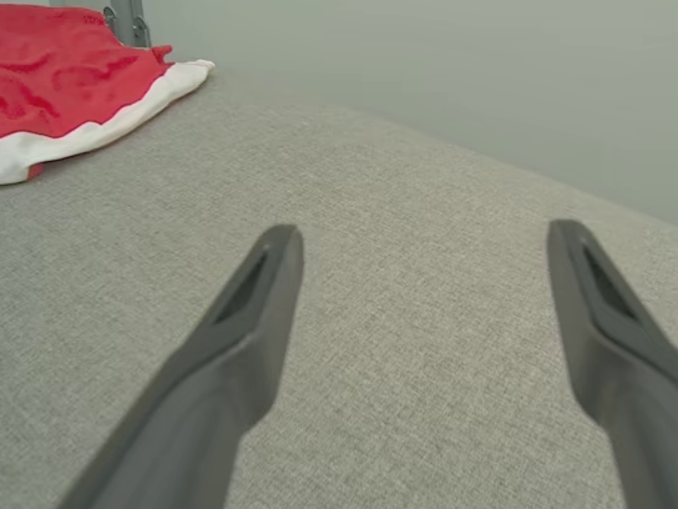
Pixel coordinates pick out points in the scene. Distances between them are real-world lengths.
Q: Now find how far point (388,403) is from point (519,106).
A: 21.7 inches.
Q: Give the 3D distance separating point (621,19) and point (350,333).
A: 19.9 inches.
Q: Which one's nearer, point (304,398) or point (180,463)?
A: Point (180,463).
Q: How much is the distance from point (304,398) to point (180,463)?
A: 7.2 inches.
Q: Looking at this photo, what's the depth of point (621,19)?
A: 23.2 inches.
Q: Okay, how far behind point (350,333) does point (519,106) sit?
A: 16.9 inches.
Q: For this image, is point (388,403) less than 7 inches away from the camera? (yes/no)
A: No.
